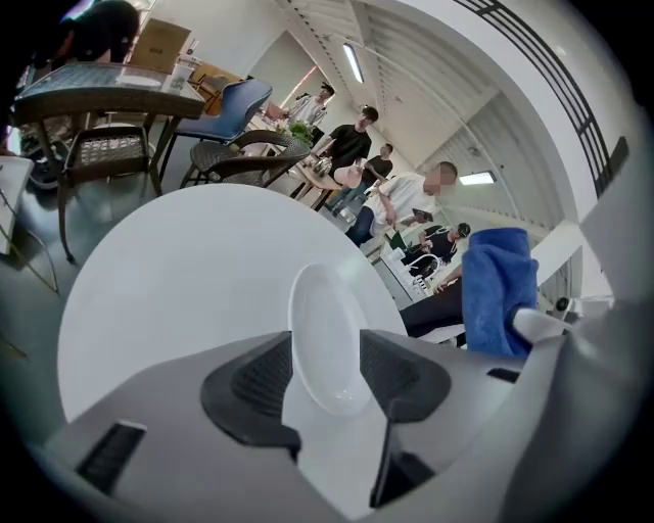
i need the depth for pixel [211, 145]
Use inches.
23.9 inches.

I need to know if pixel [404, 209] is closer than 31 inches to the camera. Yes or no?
No.

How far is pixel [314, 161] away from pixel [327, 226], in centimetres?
152.5 centimetres.

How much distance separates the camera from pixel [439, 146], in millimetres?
2513 millimetres.

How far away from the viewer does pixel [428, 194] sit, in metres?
1.000 metres.

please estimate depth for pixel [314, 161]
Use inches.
58.9 inches.

